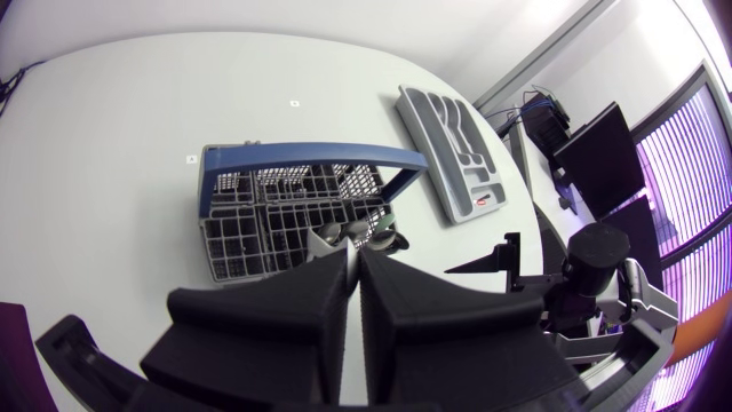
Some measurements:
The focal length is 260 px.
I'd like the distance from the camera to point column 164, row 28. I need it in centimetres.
40.8
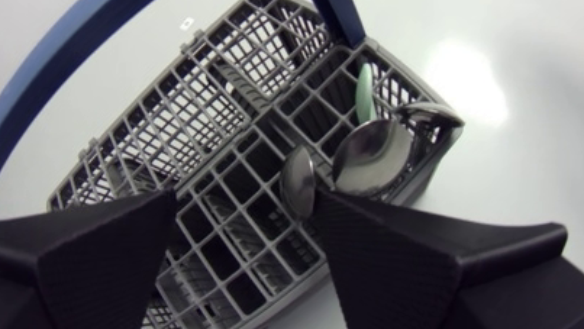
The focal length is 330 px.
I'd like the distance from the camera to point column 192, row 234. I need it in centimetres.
14.7
